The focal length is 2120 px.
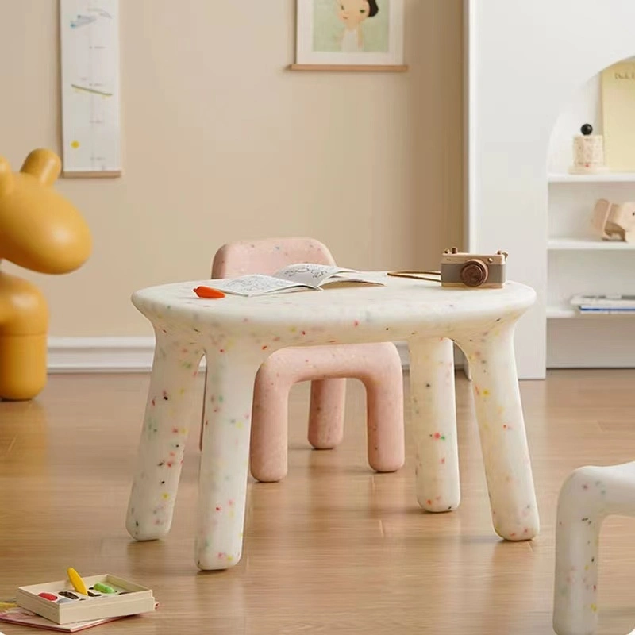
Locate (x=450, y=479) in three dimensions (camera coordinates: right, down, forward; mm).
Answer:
(254, 308, 4038)

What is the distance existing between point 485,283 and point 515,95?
2967mm

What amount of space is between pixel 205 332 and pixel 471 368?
56 centimetres

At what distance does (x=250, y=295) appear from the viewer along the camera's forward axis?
140 inches

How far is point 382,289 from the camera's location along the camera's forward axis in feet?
12.2

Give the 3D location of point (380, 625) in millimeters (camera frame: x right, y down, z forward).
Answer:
(91, 445, 3058)

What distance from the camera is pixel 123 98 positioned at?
6.96m

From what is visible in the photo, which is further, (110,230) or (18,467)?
(110,230)

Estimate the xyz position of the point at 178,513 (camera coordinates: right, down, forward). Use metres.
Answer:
(-0.27, 0.38, 4.10)

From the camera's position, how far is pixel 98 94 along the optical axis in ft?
22.7

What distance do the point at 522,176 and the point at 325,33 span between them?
825 mm

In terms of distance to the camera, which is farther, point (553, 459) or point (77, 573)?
point (553, 459)

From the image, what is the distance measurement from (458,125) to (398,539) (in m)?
3.38

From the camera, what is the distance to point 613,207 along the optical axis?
6636 millimetres

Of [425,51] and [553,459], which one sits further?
[425,51]

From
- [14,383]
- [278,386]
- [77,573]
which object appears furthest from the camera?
[14,383]

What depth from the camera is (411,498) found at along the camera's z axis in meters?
4.25

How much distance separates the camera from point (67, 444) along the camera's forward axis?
16.9 ft

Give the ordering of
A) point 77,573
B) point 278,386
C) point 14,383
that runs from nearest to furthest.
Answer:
point 77,573
point 278,386
point 14,383

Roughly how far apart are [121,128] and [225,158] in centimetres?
36

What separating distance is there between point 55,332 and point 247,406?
377 centimetres

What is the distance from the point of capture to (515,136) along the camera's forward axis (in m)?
6.62

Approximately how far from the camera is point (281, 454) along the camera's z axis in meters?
4.49
